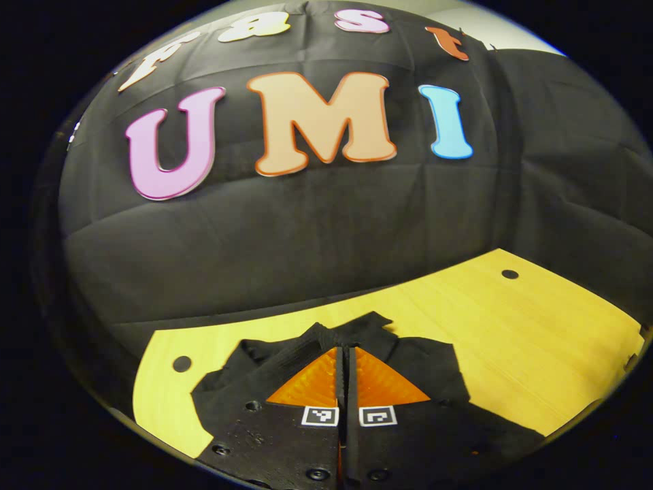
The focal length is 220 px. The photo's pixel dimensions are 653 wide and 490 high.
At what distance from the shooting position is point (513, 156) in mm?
487

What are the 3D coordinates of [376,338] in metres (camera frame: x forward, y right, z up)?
(0.331, 0.083, -0.183)

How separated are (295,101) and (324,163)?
0.180 meters

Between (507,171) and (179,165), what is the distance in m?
0.975

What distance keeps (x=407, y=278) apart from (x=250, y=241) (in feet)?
1.423

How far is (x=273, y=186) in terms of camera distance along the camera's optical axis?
17.04 inches

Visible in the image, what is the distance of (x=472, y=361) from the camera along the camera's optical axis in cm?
24.0

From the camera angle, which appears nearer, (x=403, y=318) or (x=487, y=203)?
(x=403, y=318)

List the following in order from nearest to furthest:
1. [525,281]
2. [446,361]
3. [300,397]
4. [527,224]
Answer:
[300,397] < [446,361] < [525,281] < [527,224]

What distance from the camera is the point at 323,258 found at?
1.688ft

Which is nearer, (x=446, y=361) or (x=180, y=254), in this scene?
(x=446, y=361)

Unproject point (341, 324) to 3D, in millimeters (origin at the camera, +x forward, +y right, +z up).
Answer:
(404, 28, -180)

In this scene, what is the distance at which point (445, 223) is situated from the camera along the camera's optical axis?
541 mm

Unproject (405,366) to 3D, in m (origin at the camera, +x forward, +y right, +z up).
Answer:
(0.269, 0.117, -0.216)

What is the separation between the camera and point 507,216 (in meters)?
0.582

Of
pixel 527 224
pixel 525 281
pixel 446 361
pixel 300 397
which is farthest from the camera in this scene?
pixel 527 224

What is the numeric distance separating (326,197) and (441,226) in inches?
13.40

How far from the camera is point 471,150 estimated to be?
47.6 cm

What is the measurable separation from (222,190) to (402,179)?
16.19 inches

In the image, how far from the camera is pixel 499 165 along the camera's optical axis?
50.3 cm

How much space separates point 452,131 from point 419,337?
0.595m

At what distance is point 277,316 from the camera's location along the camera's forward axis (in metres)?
0.457

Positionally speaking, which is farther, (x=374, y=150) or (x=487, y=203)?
(x=487, y=203)
